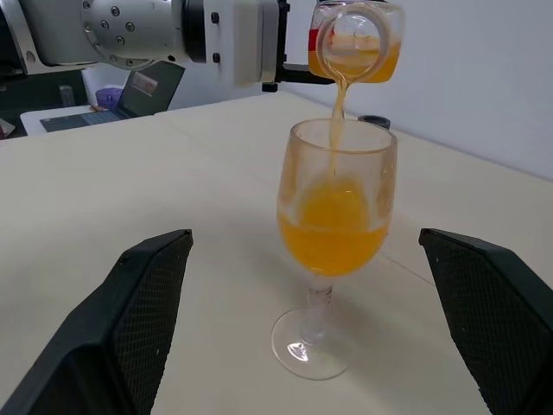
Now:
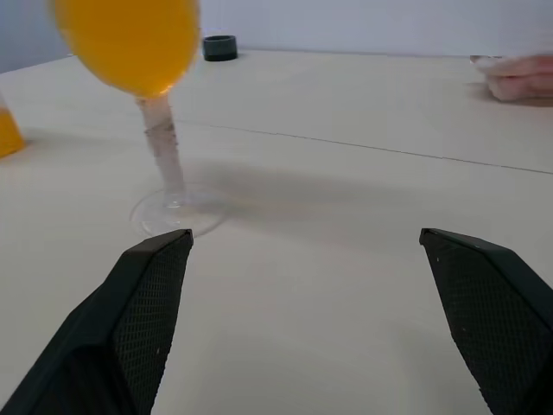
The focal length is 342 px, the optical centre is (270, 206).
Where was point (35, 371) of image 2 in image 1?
on the gripper
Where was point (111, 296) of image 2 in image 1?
on the gripper
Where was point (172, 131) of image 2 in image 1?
[328, 295]
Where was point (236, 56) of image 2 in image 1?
hidden
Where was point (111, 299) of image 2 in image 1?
on the gripper
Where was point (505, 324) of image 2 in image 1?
on the gripper
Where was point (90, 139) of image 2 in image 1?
[244, 216]
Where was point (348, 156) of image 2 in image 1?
hidden
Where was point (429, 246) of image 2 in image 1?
on the gripper
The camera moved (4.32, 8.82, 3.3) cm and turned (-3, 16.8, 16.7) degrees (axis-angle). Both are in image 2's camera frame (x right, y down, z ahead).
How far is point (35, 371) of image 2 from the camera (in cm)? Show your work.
In image 1: it moves with the camera, so can't triangulate
Estimated depth ≈ 5.4 cm
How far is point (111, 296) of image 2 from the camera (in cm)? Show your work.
In image 1: it moves with the camera, so can't triangulate
Estimated depth ≈ 6.3 cm
